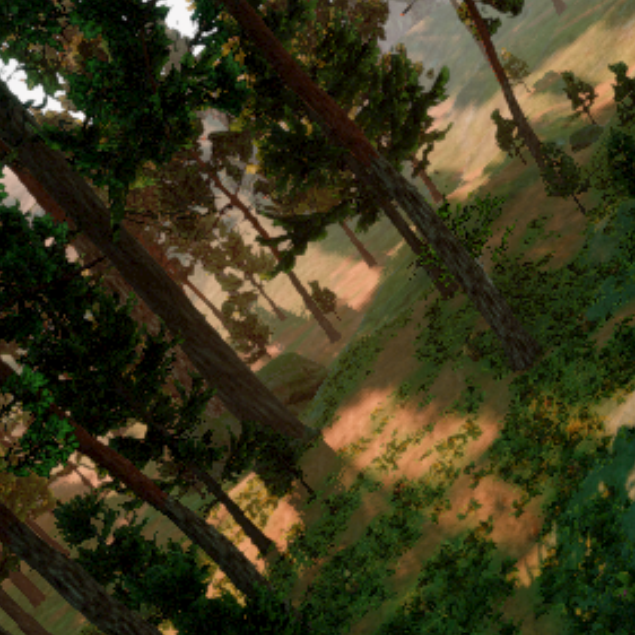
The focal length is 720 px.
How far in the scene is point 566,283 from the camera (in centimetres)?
2685

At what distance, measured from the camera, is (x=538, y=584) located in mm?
15307

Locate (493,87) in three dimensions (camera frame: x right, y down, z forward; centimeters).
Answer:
(1725, -2208, 6834)

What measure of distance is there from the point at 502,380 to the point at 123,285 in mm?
24196

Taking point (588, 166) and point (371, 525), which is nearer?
point (371, 525)

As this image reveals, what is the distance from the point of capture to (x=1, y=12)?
2674 centimetres

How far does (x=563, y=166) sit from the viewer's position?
98.8ft

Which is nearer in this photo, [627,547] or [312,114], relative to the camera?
[627,547]

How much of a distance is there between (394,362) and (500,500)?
14.2 m

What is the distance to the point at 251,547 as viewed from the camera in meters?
28.2

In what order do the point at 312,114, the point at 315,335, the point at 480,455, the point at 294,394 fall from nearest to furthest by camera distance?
the point at 480,455
the point at 312,114
the point at 294,394
the point at 315,335

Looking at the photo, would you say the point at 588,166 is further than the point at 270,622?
Yes

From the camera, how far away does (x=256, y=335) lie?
5589cm

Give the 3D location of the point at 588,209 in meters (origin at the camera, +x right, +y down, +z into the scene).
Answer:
(12.36, -4.91, 31.22)

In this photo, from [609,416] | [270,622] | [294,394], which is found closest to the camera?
[270,622]

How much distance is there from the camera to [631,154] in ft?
68.8

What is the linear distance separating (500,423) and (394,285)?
88.1 ft

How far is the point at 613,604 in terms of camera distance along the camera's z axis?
39.7ft

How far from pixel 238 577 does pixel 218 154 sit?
31.2m

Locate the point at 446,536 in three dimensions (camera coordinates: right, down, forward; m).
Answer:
(3.69, 6.20, 19.81)

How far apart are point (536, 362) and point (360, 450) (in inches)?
318

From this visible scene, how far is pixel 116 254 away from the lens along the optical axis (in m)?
30.4

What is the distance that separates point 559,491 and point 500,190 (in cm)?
2712
